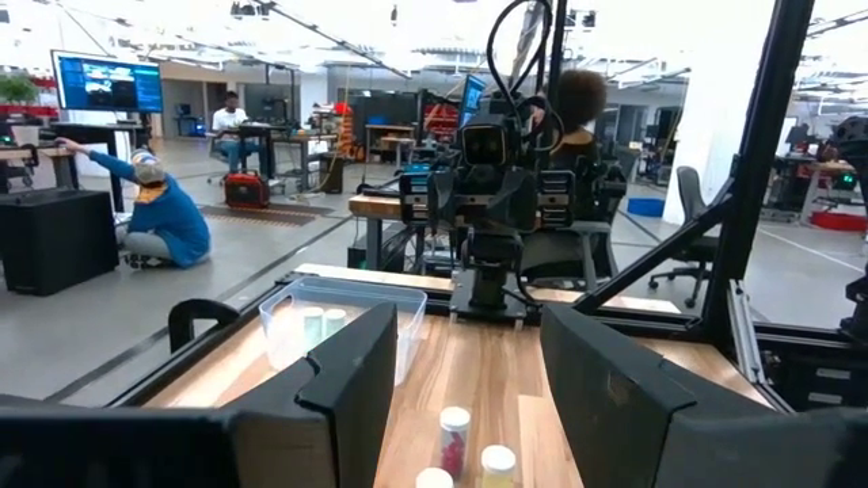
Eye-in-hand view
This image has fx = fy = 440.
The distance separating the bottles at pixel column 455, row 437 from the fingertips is 328 mm.
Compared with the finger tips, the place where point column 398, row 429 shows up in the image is lower.
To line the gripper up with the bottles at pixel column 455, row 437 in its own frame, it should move 5 mm right and 243 mm down.
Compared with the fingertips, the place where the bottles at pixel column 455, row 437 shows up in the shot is lower.
